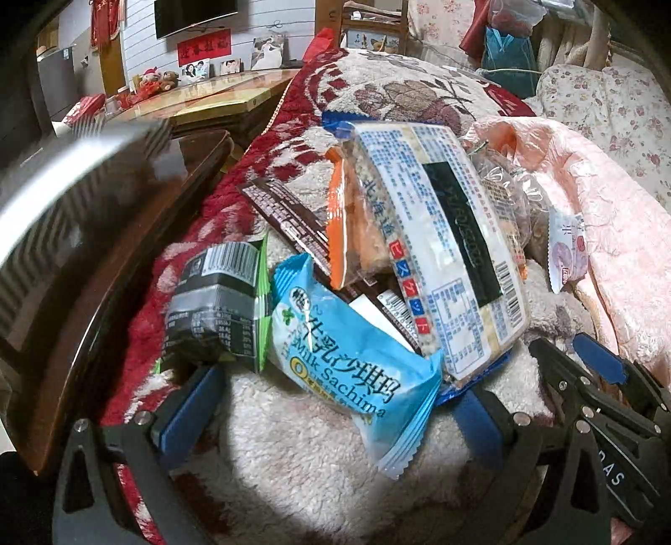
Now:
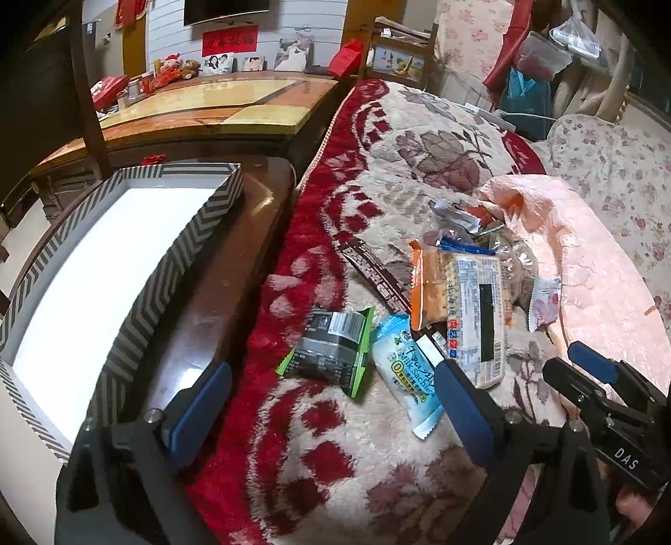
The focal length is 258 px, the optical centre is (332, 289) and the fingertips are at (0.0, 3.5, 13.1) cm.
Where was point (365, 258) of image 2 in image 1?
[271, 193]
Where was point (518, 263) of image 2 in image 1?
[520, 191]
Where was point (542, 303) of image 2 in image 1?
[566, 248]
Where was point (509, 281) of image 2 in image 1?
[511, 211]
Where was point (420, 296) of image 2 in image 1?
[343, 227]
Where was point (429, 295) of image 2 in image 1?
[361, 225]
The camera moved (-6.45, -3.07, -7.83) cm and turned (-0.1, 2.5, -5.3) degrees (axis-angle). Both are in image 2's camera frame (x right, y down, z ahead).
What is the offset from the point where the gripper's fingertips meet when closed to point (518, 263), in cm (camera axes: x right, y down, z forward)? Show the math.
Match in image 1: (520, 191)
Lens distortion: too large to triangulate
Depth: about 22.3 cm
Right of the camera: about 19.9 cm
Down from the camera: about -2.8 cm
From the fingertips = (right, down, depth) - fingertips = (19.9, -2.8, 22.3) - (0.0, 3.5, 13.1) = (19.9, -6.3, 9.2) cm
Between the fingers? no
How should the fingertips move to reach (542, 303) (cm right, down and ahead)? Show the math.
Match in image 1: (566, 248)
Lens distortion: too large to triangulate
Depth: about 21.4 cm
Right of the camera: about 23.3 cm
Down from the camera: about 1.6 cm
From the fingertips = (right, down, depth) - fingertips = (23.3, 1.6, 21.4) - (0.0, 3.5, 13.1) = (23.3, -1.9, 8.3) cm
Between the fingers? no
